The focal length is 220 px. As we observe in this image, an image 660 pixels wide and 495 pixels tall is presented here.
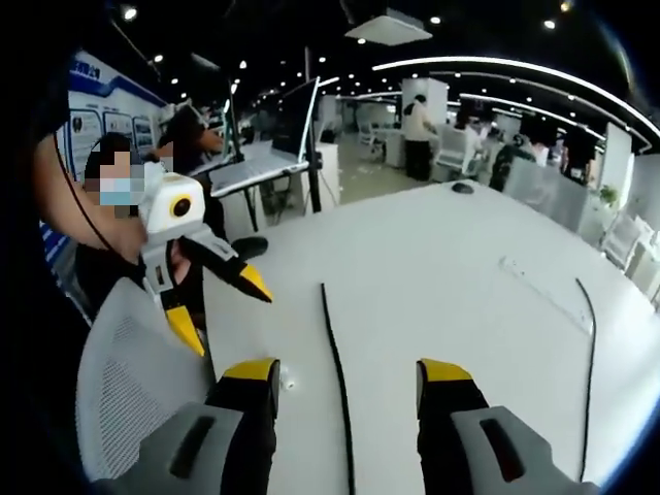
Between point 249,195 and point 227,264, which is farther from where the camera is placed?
point 249,195

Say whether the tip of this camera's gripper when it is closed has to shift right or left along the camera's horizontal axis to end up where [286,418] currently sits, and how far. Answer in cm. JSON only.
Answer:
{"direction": "left", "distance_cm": 6.7}

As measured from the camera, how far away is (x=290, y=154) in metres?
0.562

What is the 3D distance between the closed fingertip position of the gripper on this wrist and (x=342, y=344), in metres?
0.170

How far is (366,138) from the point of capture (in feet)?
14.244

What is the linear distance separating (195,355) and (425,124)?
3514 mm

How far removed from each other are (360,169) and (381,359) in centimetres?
402.2

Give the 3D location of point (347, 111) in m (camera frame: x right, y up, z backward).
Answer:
(0.170, 3.410, -4.314)

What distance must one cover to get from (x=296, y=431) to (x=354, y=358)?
0.124 metres

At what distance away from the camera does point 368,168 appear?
3931mm

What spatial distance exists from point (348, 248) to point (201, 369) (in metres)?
0.373

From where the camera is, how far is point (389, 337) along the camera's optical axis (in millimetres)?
290

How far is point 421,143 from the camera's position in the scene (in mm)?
2909

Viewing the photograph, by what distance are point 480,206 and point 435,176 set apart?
2.646m

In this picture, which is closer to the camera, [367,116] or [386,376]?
[386,376]

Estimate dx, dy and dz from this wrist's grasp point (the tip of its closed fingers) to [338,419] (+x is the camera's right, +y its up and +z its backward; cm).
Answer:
(-0.5, -12.3, -7.3)

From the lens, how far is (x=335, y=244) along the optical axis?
1.597ft

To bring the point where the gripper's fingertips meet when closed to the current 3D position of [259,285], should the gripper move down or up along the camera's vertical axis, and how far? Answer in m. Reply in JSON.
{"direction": "up", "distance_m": 0.031}

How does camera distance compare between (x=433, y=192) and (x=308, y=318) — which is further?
(x=433, y=192)

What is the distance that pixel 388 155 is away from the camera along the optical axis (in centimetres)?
385.2

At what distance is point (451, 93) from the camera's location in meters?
3.398

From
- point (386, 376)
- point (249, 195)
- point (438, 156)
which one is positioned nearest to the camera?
point (386, 376)

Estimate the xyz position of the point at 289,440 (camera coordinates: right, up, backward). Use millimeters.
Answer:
(-56, -206, -175)

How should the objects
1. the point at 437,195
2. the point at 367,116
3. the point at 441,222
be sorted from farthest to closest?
1. the point at 367,116
2. the point at 437,195
3. the point at 441,222

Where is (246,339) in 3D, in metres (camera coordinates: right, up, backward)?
(-0.140, -0.125, -0.292)

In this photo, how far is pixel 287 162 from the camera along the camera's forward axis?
1.808 feet

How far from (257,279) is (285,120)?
603 millimetres
